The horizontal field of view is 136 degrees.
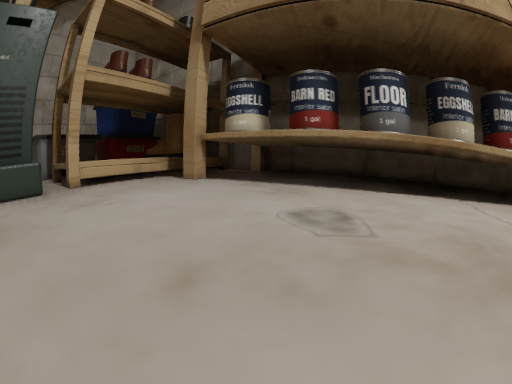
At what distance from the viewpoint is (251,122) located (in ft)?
2.233

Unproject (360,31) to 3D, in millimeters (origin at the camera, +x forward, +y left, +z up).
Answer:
(559, -376, 577)

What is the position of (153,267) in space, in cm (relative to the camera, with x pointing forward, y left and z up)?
(14.0, 7.6, -5.6)

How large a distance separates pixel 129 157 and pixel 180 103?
548 mm

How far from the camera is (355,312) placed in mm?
96

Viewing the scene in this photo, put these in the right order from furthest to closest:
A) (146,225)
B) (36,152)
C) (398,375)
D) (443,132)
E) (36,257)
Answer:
(36,152), (443,132), (146,225), (36,257), (398,375)

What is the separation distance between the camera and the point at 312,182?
0.706 meters

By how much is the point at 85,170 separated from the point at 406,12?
1.116 meters

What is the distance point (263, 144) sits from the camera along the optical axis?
1.004 meters

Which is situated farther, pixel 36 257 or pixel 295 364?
pixel 36 257

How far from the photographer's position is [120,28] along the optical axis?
2.204 ft

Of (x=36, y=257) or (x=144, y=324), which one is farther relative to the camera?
(x=36, y=257)

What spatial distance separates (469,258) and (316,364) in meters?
0.188

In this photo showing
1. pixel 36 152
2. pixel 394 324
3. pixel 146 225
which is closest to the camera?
pixel 394 324

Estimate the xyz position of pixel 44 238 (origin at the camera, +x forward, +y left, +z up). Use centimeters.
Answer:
(15.1, 23.3, -5.1)

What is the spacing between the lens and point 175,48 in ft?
3.261

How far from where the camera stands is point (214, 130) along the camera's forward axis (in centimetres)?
140.7

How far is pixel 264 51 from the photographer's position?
0.818 meters

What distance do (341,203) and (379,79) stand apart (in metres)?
0.392

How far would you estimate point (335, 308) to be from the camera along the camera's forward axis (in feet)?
0.332

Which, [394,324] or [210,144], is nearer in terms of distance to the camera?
[394,324]

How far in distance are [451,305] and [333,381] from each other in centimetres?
9.3

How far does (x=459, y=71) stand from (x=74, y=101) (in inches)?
60.93
